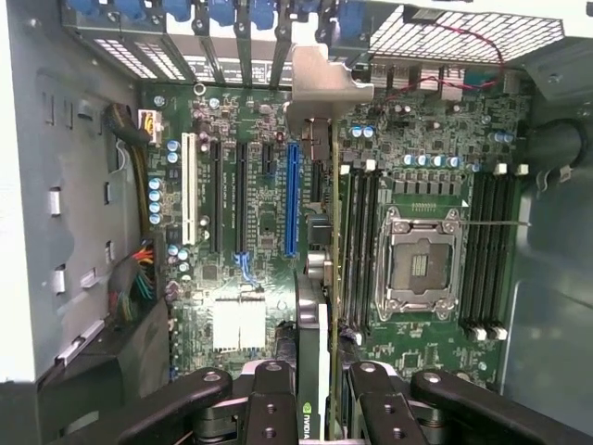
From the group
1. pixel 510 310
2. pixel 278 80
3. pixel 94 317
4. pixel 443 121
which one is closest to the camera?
pixel 94 317

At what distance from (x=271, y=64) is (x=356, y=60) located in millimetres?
54

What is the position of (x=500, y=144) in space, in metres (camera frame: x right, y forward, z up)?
(0.179, 0.316, 0.072)

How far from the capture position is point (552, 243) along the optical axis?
0.962 feet

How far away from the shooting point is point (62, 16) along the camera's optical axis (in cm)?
17.0

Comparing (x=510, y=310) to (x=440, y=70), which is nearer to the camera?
(x=440, y=70)

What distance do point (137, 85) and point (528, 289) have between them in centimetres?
36.5

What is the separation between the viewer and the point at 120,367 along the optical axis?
0.19 m

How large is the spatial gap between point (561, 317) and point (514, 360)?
72 millimetres

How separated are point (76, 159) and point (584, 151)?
1.097 ft

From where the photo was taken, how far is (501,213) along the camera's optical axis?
0.32m

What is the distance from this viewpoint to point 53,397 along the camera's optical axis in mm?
163

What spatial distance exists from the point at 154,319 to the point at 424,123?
261 millimetres

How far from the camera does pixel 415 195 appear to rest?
0.31 meters

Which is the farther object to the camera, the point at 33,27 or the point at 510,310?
the point at 510,310

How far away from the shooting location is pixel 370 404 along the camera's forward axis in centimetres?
8.6

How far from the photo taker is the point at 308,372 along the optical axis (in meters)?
0.13

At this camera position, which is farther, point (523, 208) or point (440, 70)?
point (523, 208)

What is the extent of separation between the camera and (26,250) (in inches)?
5.95

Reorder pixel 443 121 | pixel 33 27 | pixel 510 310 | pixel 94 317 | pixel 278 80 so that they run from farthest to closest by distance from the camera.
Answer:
1. pixel 510 310
2. pixel 443 121
3. pixel 278 80
4. pixel 94 317
5. pixel 33 27

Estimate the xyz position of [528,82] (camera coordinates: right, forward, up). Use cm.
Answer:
(19.8, 30.7, 12.2)

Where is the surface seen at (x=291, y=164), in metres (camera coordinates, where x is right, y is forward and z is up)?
(-0.003, 0.290, 0.049)

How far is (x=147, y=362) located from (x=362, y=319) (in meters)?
0.18
